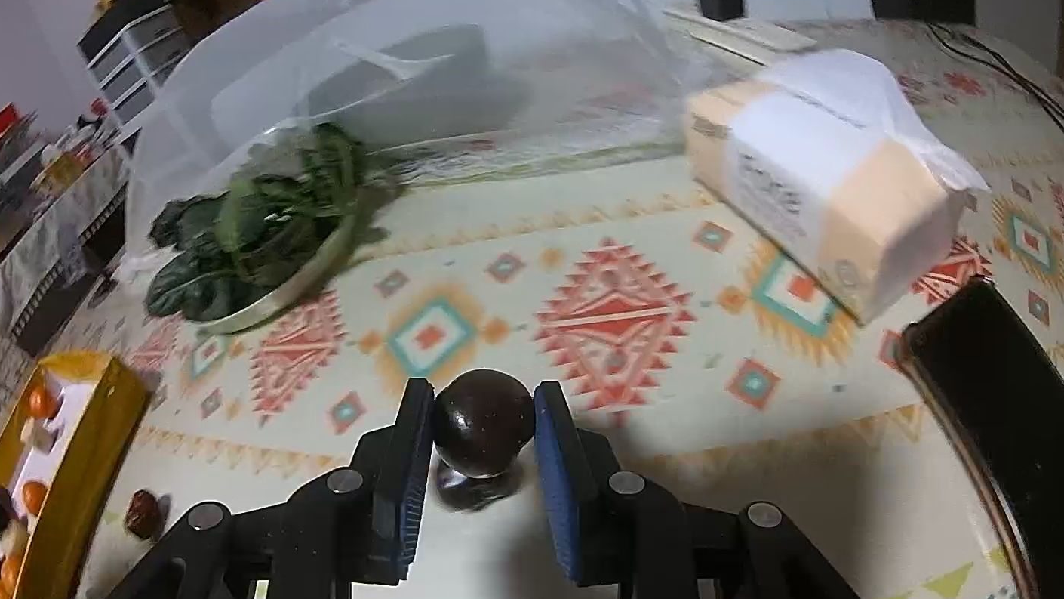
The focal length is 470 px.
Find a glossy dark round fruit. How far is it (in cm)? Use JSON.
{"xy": [483, 414], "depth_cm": 11.6}
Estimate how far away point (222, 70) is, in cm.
43.4
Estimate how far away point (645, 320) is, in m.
0.197
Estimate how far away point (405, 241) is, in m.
0.307
